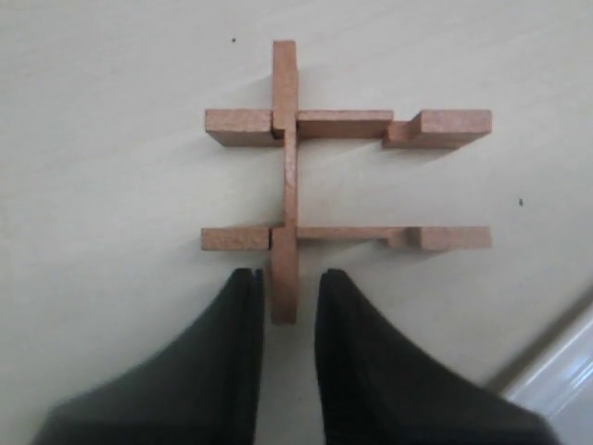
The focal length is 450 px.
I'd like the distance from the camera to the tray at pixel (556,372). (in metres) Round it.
0.13 metres.
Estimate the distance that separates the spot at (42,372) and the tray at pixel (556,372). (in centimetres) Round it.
15 centimetres.
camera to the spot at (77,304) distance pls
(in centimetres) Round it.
14 centimetres.
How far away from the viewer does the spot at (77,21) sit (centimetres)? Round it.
15 centimetres.
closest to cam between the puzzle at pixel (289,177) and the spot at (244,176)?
The puzzle at pixel (289,177).
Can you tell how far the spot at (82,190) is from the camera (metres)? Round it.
0.15 metres.
